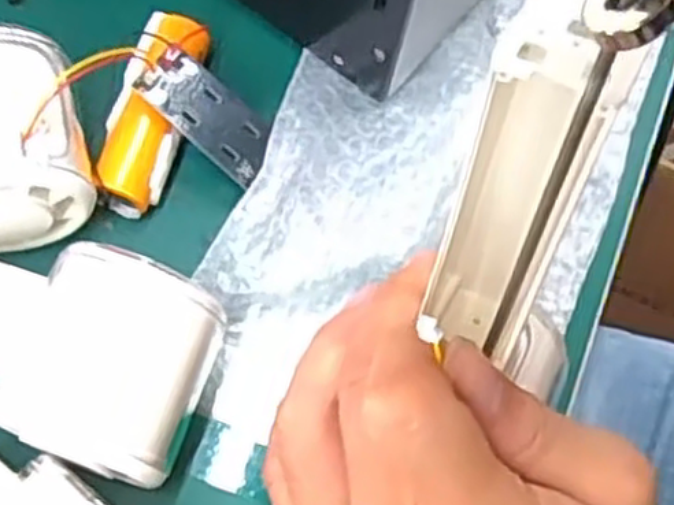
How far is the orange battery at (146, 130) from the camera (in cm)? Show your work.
Edge pixels: (182, 15), (117, 212)
Physical size ≈ 7.4 cm
Size in pixels = √((182 − 117)² + (212 − 15)²) = 207 px
Focal length ≈ 940 px
Distance from the camera = focal length × physical size / size in pixels = 940 × 7.4 / 207 = 33.6 cm
